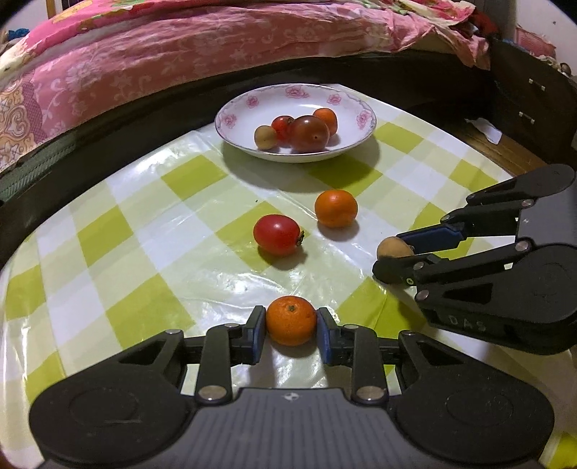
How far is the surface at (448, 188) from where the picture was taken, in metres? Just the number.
0.243
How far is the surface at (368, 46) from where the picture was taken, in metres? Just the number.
0.399
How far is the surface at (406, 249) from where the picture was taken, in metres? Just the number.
0.169
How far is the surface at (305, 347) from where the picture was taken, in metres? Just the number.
0.156
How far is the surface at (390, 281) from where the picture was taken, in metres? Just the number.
0.174
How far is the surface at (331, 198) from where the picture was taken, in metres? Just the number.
0.200
